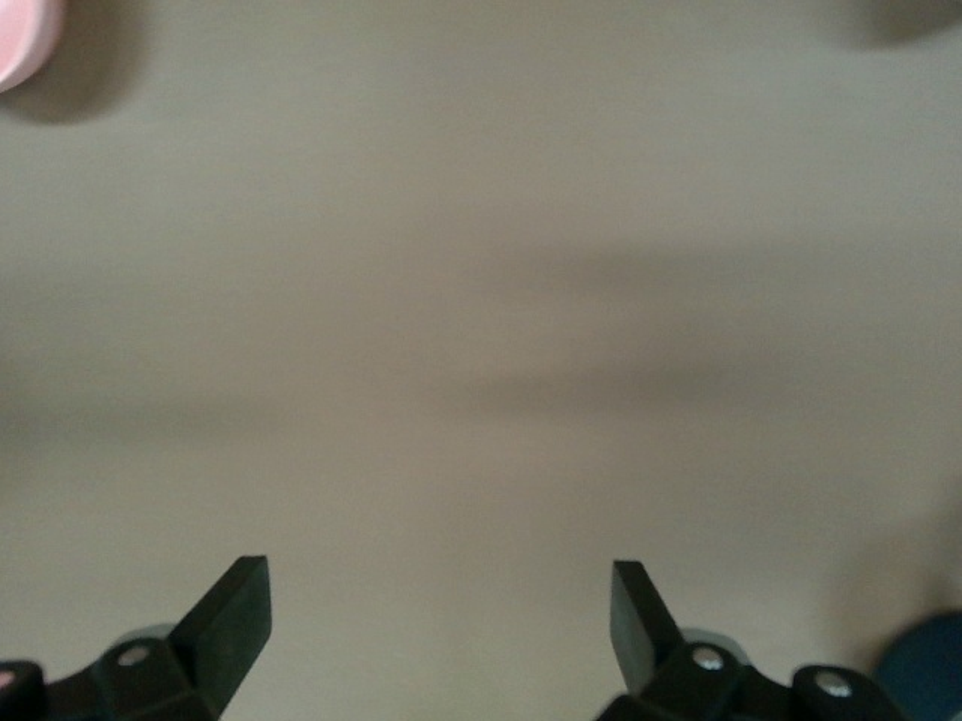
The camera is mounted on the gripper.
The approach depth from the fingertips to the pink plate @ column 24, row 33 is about 0.19m.
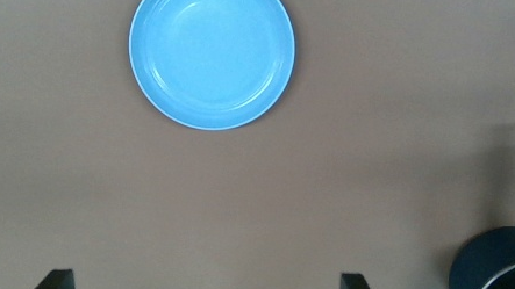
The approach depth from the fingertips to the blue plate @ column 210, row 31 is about 0.40m.
